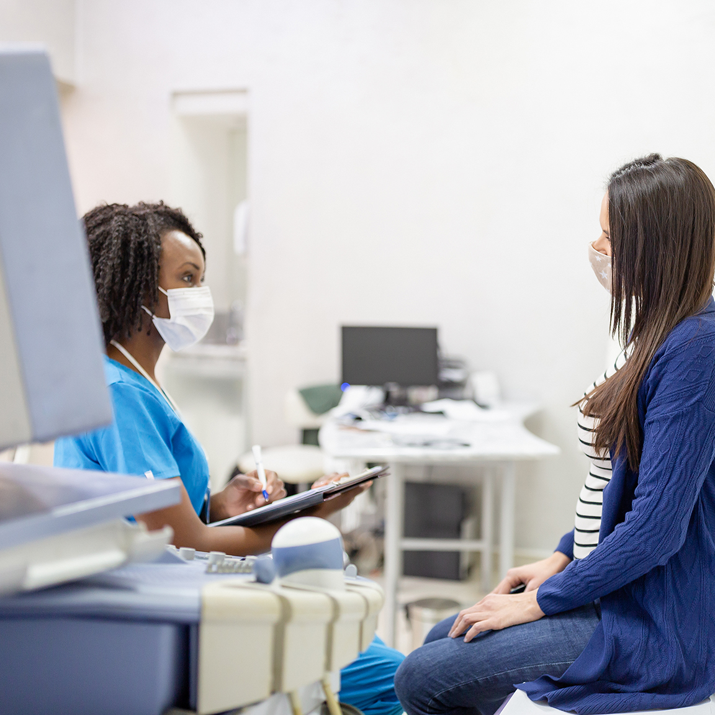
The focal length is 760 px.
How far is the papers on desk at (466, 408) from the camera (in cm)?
328.9
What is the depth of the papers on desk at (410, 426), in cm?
293.6
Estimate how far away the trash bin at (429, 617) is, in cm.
283.4
